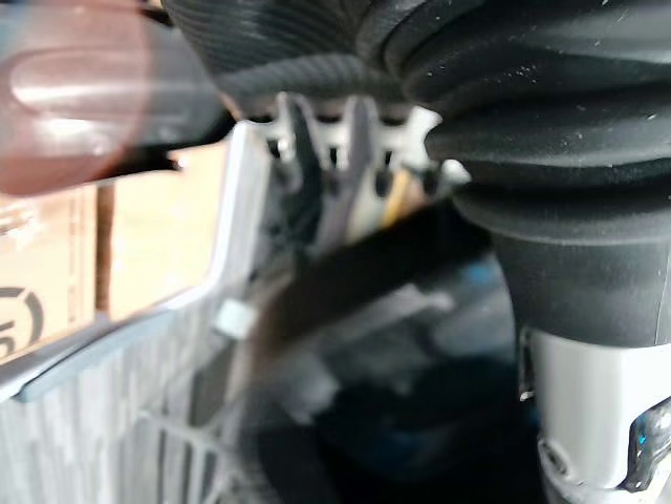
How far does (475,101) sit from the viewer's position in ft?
0.216

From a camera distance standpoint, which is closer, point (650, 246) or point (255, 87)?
point (650, 246)

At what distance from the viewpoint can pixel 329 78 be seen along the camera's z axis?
0.090 meters

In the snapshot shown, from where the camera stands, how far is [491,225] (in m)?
0.078

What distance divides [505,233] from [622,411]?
5.8 centimetres

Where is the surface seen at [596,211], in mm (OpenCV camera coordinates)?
(49, -10, 62)

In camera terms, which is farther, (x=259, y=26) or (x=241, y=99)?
(x=241, y=99)

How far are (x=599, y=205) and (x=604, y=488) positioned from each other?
0.316ft

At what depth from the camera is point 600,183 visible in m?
0.063

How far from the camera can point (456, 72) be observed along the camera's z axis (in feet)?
0.209

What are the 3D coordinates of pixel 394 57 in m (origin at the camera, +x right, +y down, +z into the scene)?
(0.011, -0.046, 0.071)

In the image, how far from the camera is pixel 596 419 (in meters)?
0.088

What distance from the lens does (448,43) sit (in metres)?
0.060

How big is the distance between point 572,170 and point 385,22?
0.049 meters

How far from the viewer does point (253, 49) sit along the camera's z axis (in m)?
0.083

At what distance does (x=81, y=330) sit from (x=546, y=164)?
472 mm

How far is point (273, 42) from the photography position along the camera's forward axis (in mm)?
80

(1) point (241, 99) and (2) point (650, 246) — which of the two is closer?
(2) point (650, 246)

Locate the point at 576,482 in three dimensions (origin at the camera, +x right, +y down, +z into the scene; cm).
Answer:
(8.4, 8.0, 11.4)

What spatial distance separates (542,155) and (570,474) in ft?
0.382
